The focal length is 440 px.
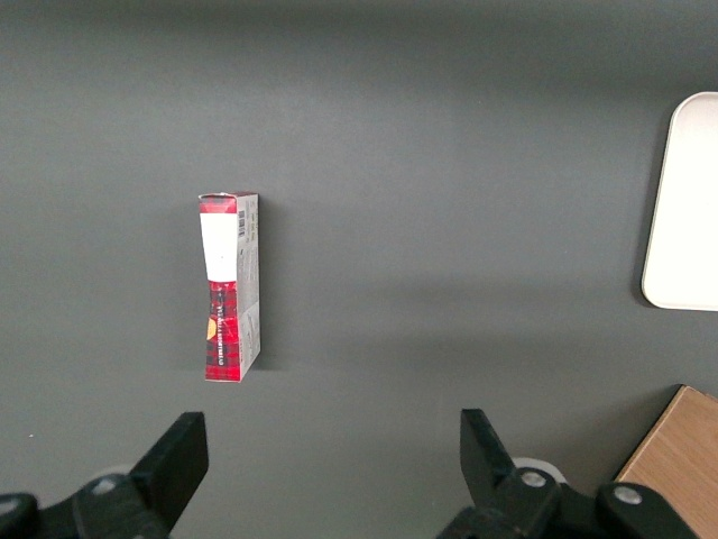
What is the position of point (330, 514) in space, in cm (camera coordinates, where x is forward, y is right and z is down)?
(62.3, -4.6, 34.4)

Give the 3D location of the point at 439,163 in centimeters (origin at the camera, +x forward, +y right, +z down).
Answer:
(52.2, 9.2, -13.4)

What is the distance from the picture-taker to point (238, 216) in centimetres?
44.2

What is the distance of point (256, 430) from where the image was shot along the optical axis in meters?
0.596

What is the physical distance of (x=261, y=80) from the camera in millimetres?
502

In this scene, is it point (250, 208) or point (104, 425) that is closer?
point (250, 208)

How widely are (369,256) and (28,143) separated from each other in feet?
1.409

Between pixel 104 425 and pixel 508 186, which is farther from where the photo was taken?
pixel 104 425

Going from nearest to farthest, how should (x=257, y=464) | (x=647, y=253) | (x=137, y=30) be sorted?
(x=137, y=30) < (x=647, y=253) < (x=257, y=464)

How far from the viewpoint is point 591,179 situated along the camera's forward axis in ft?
1.730

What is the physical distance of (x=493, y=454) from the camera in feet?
0.361

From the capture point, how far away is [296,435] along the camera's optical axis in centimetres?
59.7

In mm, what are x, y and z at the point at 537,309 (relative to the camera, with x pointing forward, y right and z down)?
(561, 227, 44)

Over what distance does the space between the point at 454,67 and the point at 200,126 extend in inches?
11.99

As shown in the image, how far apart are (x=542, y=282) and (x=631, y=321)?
0.133 m

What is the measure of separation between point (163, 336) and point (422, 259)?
1.150ft

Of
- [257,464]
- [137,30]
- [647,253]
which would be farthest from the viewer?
[257,464]

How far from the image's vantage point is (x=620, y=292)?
22.01 inches

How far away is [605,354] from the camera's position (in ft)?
1.888

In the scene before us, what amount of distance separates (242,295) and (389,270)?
183mm

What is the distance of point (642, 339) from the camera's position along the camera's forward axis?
0.572m

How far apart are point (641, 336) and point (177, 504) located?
616 millimetres

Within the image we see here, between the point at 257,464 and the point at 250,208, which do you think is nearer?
the point at 250,208
